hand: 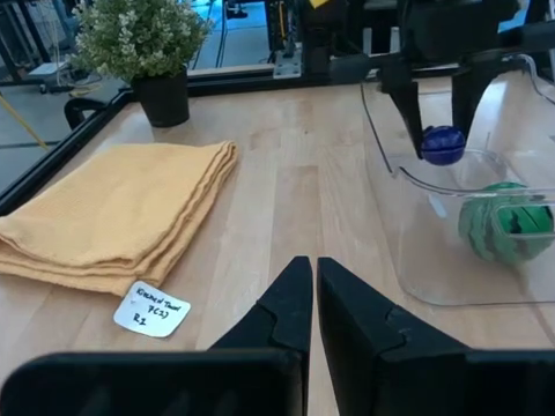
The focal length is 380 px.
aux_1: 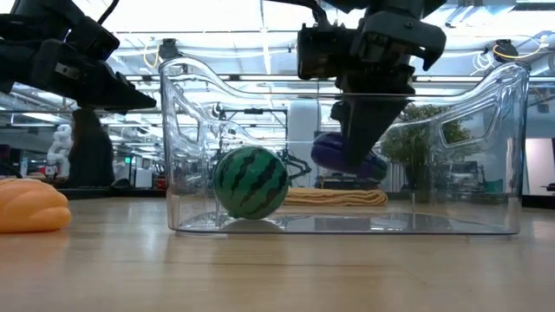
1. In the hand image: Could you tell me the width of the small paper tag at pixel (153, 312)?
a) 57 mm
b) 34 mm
b)
